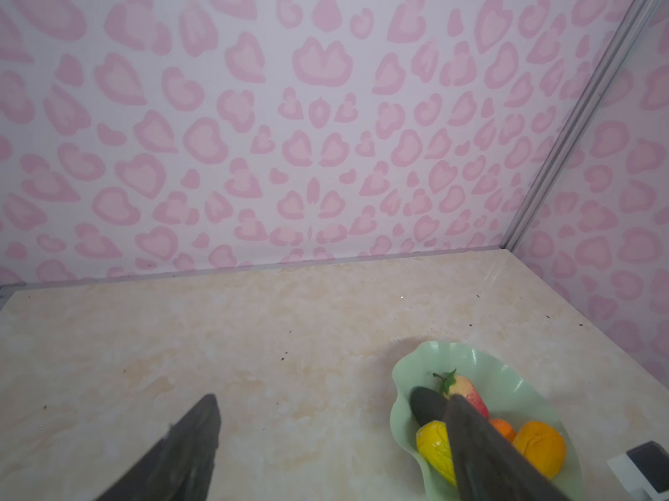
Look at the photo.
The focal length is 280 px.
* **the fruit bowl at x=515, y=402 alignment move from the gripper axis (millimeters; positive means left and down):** (-268, 280)
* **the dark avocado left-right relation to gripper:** right
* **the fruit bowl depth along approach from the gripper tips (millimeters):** 206
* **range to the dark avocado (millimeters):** 380
